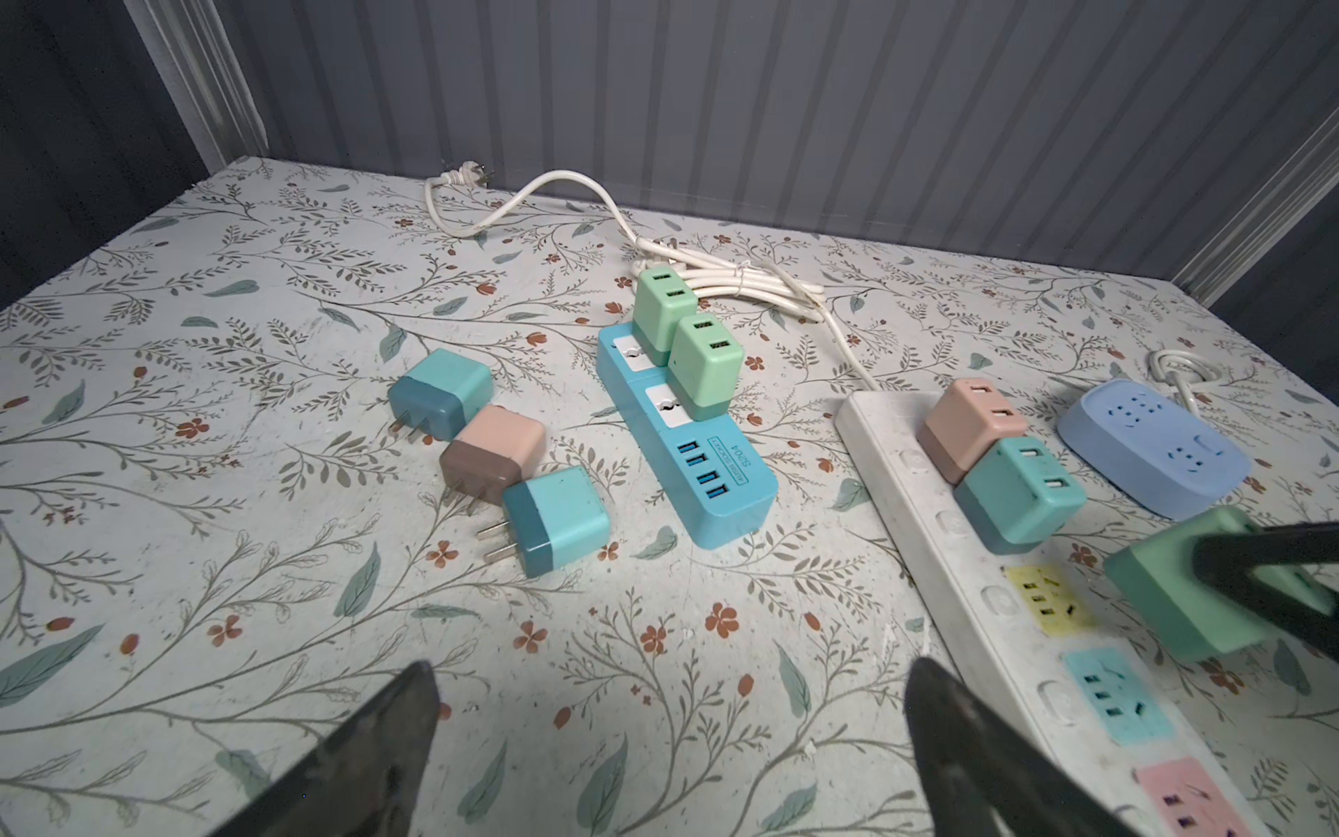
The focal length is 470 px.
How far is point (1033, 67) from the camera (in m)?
0.487
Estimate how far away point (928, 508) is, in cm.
26.6
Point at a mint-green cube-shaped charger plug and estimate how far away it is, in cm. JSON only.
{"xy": [1020, 495], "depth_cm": 23.3}
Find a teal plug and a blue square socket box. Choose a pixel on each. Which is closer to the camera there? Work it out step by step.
Teal plug: pixel (555, 510), depth ≈ 23.5 cm
Blue square socket box: pixel (1169, 460), depth ≈ 32.6 cm
Depths: 23.5 < 32.6
Closer to the camera: teal plug
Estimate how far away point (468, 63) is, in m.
0.476
